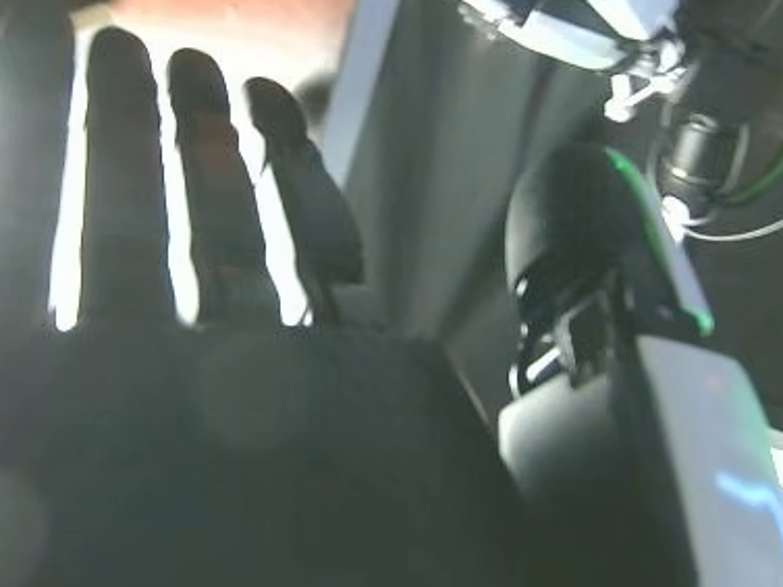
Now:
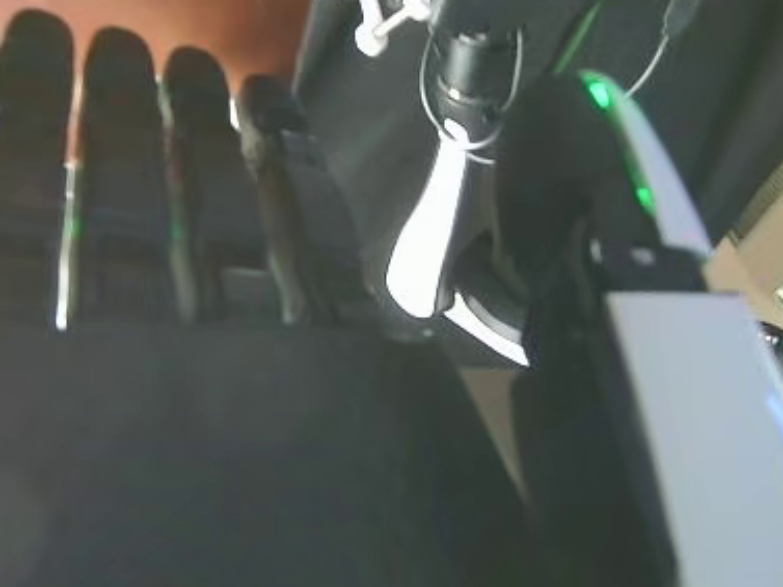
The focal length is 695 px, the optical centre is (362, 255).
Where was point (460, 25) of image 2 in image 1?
[694, 107]
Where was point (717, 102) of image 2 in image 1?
out of view
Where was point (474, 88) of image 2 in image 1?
[698, 169]
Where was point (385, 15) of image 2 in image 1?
[634, 90]
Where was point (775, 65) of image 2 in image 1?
out of view
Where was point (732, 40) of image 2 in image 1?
out of view
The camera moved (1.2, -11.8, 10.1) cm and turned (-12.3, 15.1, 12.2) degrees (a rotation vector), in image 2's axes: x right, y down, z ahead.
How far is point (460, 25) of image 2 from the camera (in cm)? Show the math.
Match in image 1: (694, 107)
Lens distortion: small
Corrected for the turn = (694, 107) rotated by (12.3, -15.1, -12.2) degrees = (454, -89)
Parallax in y = -89 - 25 = -114 px
Pixels from centre = -89 - 255 = -344 px
Depth = (focal length * move down - pixels from centre * move ahead) / parallax = (695 * (-11.8) - (-344) * 10.1) / (-114) = (-8201 - (-3474.4)) / (-114) = -4726.6 / (-114) = 41.5 cm
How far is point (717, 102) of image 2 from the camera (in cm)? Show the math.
Match in image 1: out of view, so can't triangulate
Depth ~ 114.4 cm
